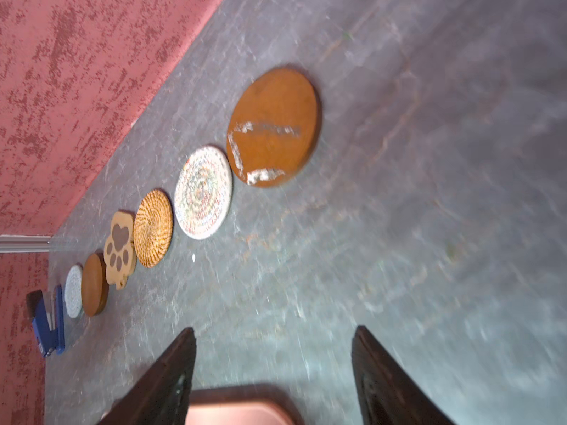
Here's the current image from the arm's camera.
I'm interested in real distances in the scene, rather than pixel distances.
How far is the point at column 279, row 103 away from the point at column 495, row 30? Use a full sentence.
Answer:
The real-world distance between the point at column 279, row 103 and the point at column 495, row 30 is approximately 0.151 m.
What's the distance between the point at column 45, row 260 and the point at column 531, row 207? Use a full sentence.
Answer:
In the real scene, the point at column 45, row 260 and the point at column 531, row 207 are separated by 1.056 m, point to point.
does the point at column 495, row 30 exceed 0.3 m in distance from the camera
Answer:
no
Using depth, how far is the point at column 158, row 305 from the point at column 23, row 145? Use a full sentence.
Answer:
The 3D distance between the point at column 158, row 305 and the point at column 23, row 145 comes to 0.402 m.
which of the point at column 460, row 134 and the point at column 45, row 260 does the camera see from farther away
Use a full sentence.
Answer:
In this photo, of the point at column 460, row 134 and the point at column 45, row 260, the more distant one is the point at column 45, row 260.
